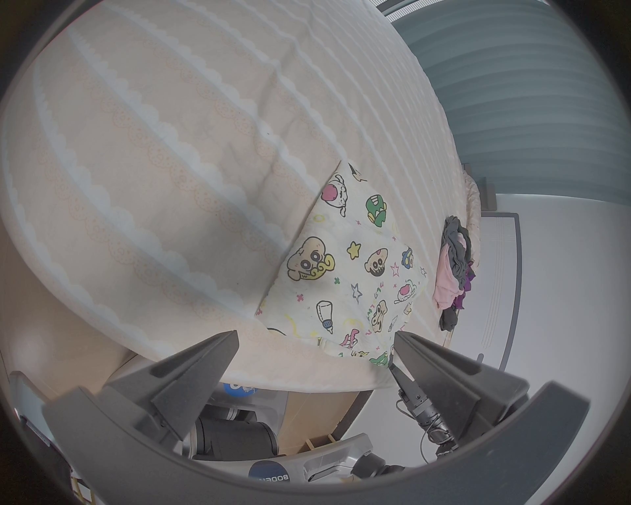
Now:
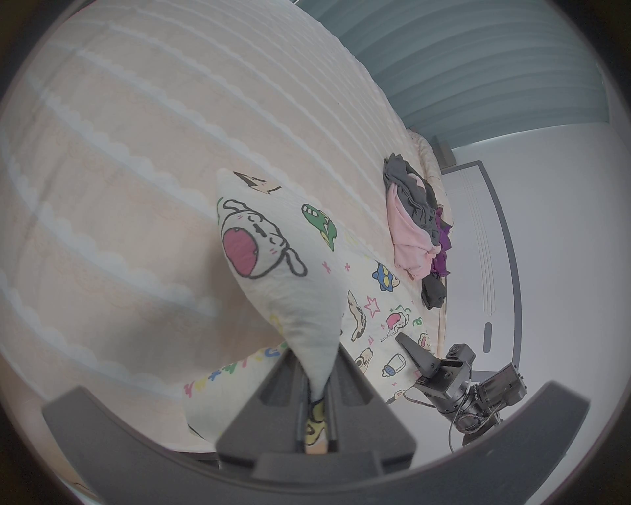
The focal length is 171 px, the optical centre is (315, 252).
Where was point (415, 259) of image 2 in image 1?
[445, 297]
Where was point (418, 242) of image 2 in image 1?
[451, 287]
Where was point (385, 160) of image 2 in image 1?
[446, 221]
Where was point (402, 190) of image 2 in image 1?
[451, 250]
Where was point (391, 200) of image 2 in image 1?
[443, 256]
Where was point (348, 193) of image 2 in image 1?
[425, 256]
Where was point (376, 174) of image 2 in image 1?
[439, 236]
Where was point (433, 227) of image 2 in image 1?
[463, 276]
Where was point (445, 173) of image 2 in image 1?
[484, 216]
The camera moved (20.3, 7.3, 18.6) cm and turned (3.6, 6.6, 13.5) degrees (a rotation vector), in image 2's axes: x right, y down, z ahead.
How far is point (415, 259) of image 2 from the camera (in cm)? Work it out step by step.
Match in image 1: (445, 297)
Lens distortion: too large to triangulate
Depth by eye ≈ 37.0 cm
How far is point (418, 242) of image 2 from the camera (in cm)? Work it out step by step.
Match in image 1: (451, 287)
Lens distortion: too large to triangulate
Depth by eye ≈ 37.2 cm
